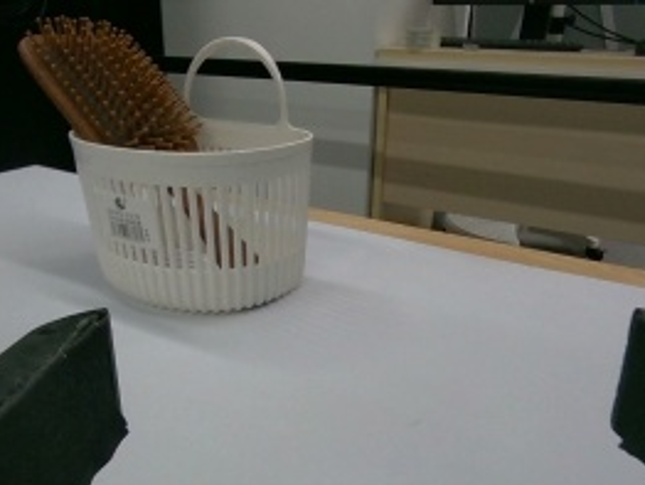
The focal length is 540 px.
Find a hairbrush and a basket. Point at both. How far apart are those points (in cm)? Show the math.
Hairbrush: pixel (116, 99), depth ~ 35.0 cm
Basket: pixel (195, 212), depth ~ 29.9 cm
Difference in the image plane ~ 10.4 cm
Depth difference = 35.0 - 29.9 = 5.1 cm
Distance = sqrt(difference in the image plane**2 + depth difference**2) = sqrt(10.4**2 + 5.1**2) = 11.6 cm
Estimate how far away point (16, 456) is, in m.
0.064
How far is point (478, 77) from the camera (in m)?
1.069
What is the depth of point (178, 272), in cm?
31.7
